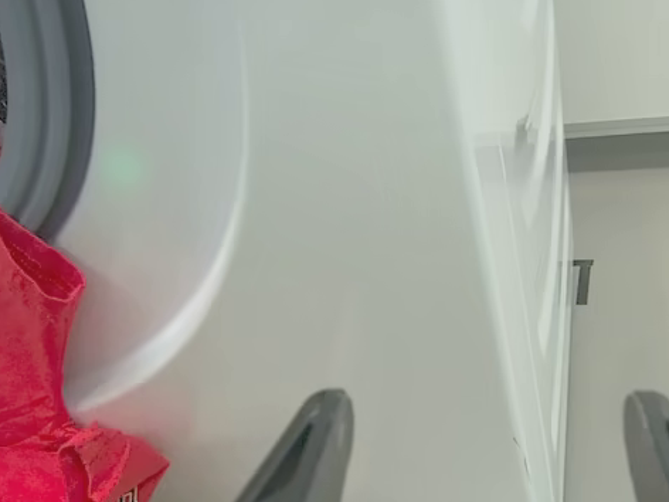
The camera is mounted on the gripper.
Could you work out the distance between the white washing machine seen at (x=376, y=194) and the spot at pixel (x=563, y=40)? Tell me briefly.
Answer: Straight line: 23.6in.
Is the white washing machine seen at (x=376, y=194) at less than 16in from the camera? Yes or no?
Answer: yes
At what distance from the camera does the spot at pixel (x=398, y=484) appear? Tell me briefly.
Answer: Looks like 13.1in.
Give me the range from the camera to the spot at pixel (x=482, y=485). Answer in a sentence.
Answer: The spot at pixel (x=482, y=485) sits about 12.7in away.
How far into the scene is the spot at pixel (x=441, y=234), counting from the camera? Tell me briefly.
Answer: Roughly 9.9in.
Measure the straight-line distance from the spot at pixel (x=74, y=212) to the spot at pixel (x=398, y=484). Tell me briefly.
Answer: Just about 7.3in.
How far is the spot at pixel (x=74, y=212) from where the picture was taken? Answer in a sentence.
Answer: The depth is 12.2in.
